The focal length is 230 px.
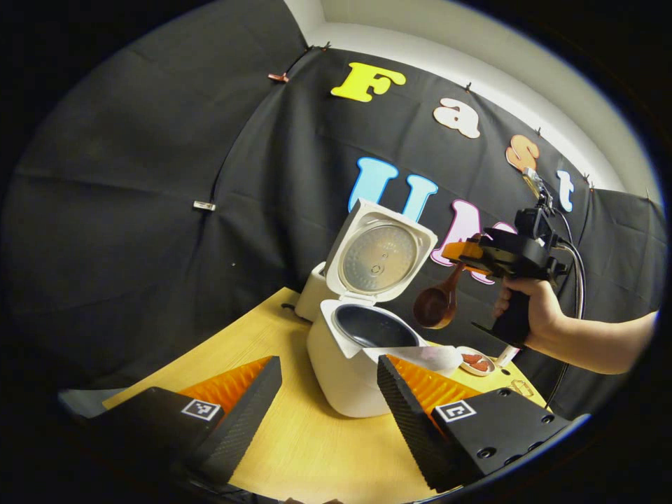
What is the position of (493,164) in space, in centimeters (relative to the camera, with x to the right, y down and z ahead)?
(71.6, -45.1, 75.4)

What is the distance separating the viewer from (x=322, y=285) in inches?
24.36

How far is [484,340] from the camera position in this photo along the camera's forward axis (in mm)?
854

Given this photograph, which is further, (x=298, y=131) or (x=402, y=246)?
(x=298, y=131)

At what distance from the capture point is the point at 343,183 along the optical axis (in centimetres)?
83.3

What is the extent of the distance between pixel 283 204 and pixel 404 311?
0.703 metres

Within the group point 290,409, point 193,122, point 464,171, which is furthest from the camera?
point 464,171

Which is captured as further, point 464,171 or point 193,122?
point 464,171

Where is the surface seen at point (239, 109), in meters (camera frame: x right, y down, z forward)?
(-0.371, -0.643, 0.650)

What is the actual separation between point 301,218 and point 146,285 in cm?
67.5

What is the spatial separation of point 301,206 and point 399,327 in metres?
0.611

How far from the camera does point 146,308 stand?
597mm

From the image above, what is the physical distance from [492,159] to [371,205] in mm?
806

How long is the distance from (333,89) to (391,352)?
109.2 cm

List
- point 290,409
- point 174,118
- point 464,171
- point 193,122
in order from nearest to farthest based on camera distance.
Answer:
point 290,409
point 174,118
point 193,122
point 464,171

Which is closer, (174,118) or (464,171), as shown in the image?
(174,118)

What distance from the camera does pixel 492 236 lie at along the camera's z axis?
0.231m

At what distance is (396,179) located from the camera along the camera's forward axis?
810 mm

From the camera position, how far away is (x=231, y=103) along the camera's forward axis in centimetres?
59.2

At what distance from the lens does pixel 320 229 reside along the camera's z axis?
0.867 metres

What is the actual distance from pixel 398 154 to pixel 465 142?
346 mm

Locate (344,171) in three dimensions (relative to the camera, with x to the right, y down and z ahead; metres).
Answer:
(0.033, -0.358, 0.821)

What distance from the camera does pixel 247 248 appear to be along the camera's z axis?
0.869 m
